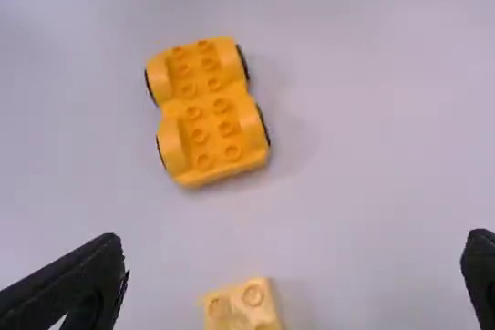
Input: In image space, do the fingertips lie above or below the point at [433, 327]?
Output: above
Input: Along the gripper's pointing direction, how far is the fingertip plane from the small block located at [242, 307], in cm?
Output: 3.6 cm
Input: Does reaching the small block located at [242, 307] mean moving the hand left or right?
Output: left
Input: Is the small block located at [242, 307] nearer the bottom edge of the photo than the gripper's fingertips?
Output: yes
